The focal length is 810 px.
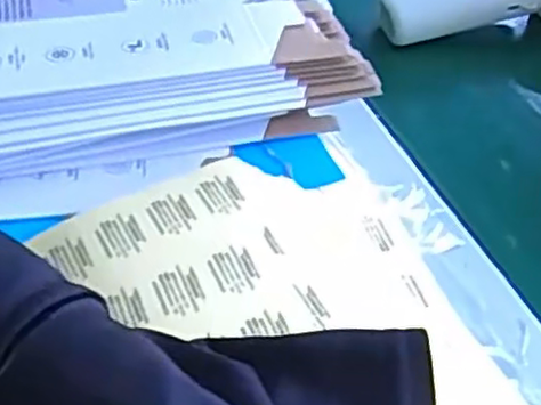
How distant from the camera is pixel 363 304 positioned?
32.3 centimetres

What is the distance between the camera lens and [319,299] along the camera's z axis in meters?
0.320

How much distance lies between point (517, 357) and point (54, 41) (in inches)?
10.05

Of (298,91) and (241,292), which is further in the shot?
(298,91)

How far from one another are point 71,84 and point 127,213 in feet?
0.213

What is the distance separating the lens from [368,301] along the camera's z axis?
1.061 ft

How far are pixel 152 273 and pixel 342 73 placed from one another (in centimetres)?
14.4

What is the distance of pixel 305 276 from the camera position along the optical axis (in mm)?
327

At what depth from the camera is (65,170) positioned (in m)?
0.394

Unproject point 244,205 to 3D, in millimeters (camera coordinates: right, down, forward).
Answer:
(-11, 2, 357)

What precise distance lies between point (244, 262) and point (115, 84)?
106mm

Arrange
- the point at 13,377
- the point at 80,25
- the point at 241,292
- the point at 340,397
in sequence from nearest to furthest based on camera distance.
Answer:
the point at 13,377 < the point at 340,397 < the point at 241,292 < the point at 80,25

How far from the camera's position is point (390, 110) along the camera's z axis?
1.476 feet

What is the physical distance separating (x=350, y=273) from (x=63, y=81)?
15.5 centimetres

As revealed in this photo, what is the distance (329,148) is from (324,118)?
0.058 feet

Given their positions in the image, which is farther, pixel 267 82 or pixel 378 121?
pixel 378 121

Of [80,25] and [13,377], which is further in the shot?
[80,25]

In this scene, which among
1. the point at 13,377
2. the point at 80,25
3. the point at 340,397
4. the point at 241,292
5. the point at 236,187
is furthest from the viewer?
the point at 80,25

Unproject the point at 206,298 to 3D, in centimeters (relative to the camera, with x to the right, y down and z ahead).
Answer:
(-2.5, 3.8, 32.2)

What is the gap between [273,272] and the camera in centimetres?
32.9

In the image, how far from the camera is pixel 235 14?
0.419 m

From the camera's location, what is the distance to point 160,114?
1.279ft

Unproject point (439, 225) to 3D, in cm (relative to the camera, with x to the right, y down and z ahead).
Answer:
(8.2, 1.1, 38.5)
